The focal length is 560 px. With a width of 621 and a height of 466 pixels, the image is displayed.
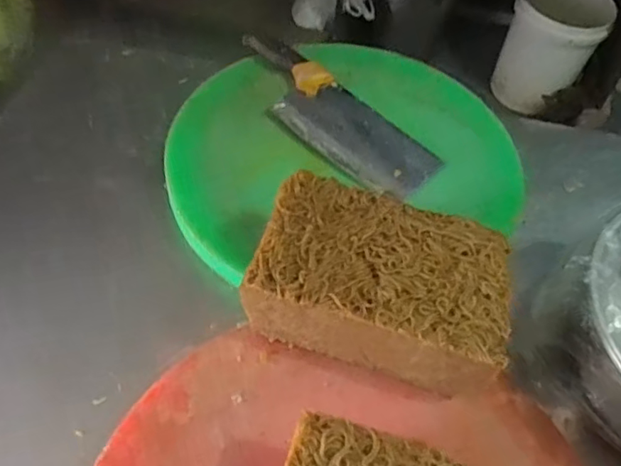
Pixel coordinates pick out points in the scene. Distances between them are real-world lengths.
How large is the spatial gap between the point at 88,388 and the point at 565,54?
5.631 feet

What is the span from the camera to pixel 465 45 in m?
1.87

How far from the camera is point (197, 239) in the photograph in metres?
0.57

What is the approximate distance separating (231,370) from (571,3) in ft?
5.52

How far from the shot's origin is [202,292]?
22.31 inches

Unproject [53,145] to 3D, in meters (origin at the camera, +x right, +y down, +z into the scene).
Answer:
(-0.297, -0.101, 0.651)

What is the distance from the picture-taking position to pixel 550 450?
0.46 metres

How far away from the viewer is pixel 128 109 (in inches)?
27.47

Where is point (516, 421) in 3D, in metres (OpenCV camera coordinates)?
(0.174, 0.160, 0.475)

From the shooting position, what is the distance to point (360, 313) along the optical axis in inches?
17.50

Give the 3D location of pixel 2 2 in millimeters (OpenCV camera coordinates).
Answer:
(-920, -689, 1681)

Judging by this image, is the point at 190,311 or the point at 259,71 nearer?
the point at 190,311

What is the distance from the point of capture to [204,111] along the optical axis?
26.06 inches

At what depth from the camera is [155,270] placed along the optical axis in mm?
574

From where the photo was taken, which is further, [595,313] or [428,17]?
[428,17]

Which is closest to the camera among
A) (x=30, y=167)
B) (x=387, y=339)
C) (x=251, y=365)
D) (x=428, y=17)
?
(x=387, y=339)

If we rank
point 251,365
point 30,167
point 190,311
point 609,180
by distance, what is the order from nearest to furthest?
point 251,365, point 190,311, point 30,167, point 609,180

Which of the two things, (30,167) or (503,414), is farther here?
(30,167)

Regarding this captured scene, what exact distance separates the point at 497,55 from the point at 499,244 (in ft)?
5.14

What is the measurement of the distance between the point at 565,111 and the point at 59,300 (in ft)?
5.31

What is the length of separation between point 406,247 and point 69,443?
328 millimetres

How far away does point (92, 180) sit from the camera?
62.5 centimetres

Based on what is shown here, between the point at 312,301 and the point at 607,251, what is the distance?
0.26 m
